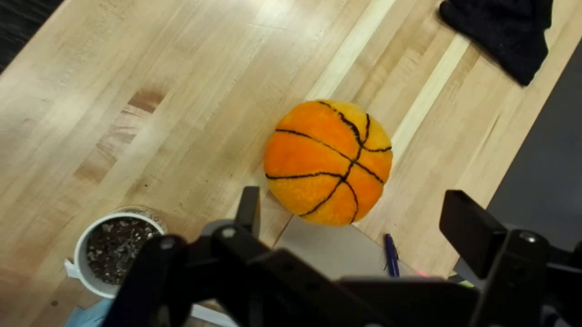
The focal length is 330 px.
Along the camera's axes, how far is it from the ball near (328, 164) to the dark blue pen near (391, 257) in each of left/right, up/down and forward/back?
9.8 centimetres to the right, 12.4 centimetres down and 12.6 centimetres forward

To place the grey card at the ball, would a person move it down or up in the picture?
up

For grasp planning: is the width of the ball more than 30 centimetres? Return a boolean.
false

